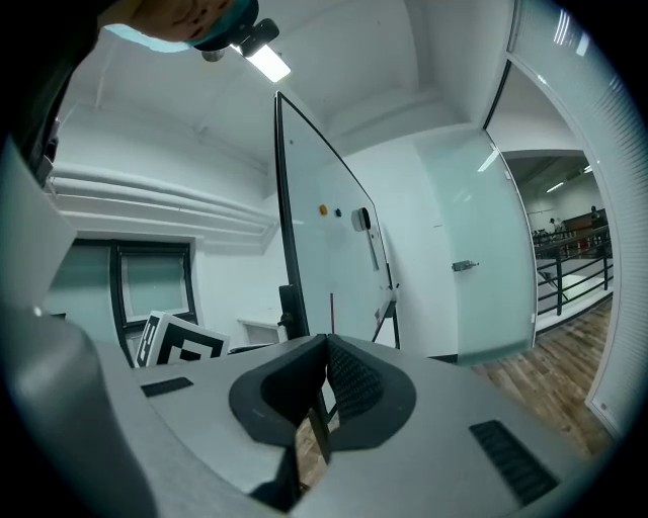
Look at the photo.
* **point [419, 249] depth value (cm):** 132
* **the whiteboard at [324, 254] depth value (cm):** 36
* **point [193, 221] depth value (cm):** 145
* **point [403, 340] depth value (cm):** 138
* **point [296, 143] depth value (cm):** 34
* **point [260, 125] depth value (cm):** 170
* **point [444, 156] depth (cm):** 114
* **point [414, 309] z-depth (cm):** 133
